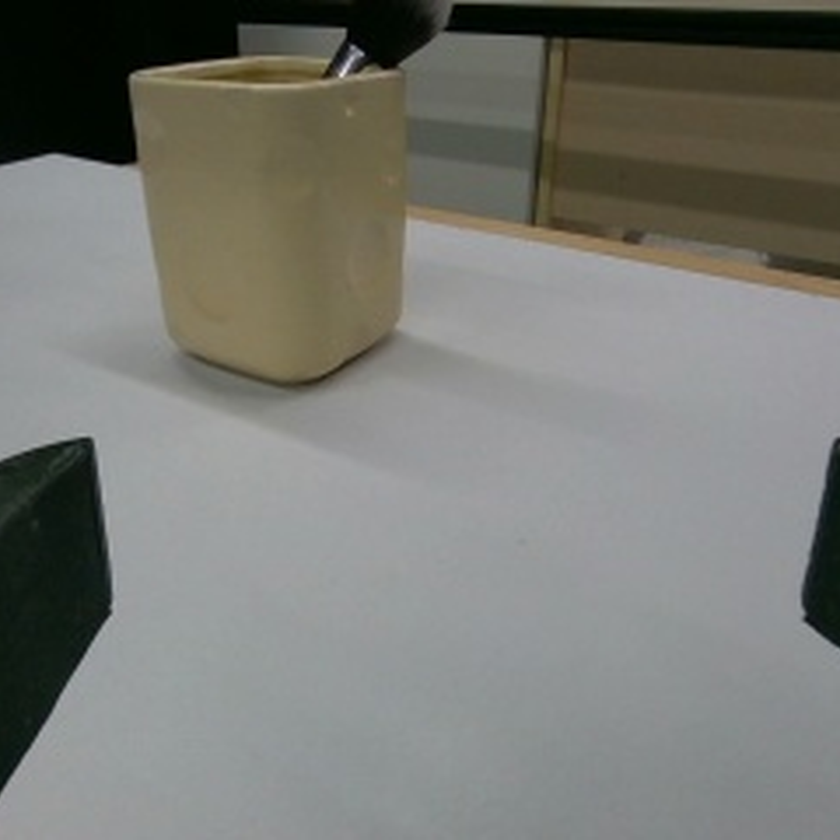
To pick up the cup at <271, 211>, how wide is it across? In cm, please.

9.8

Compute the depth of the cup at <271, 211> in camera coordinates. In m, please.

0.256

